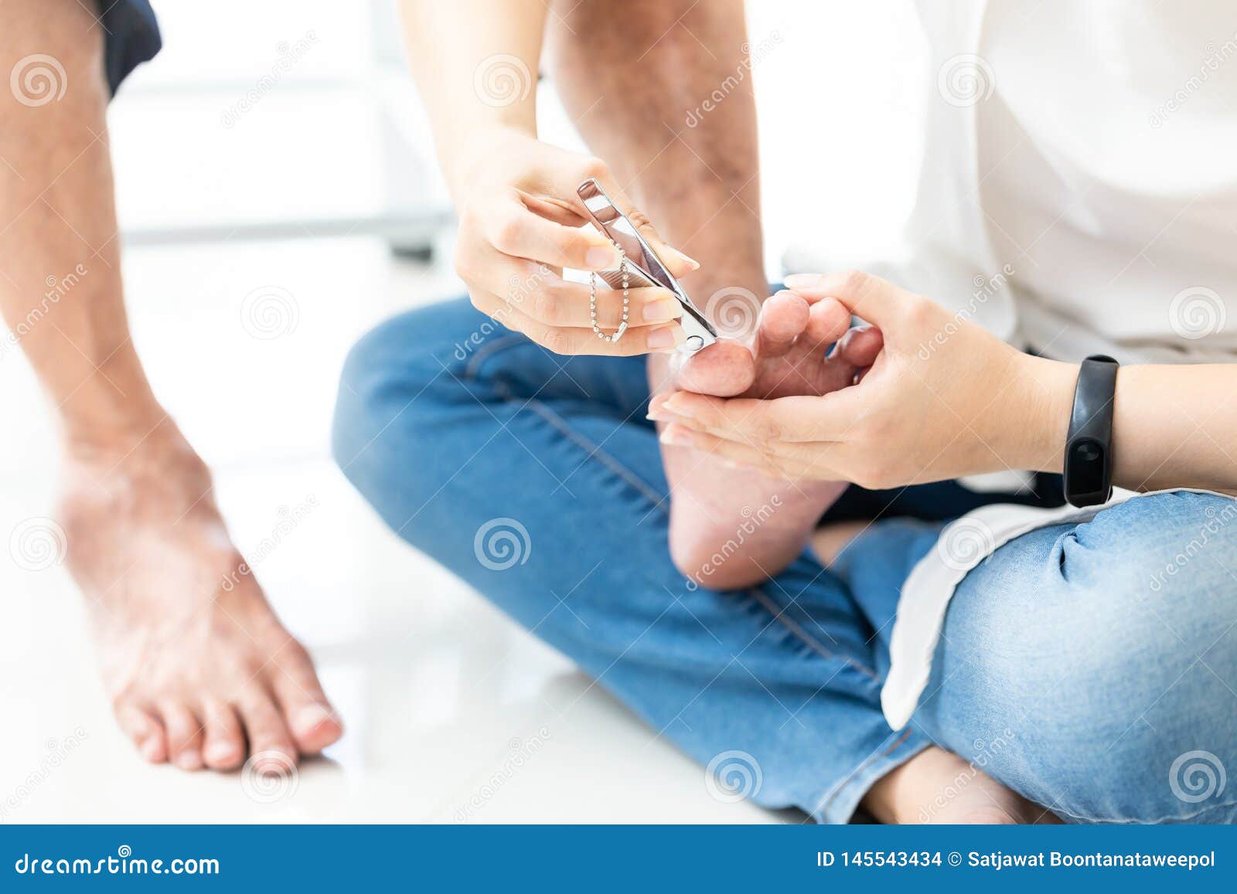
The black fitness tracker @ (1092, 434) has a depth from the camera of 65.4 cm.
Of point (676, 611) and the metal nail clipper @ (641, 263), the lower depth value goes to the metal nail clipper @ (641, 263).
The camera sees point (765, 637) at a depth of 75.7 cm.
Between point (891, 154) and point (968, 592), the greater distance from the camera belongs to point (891, 154).
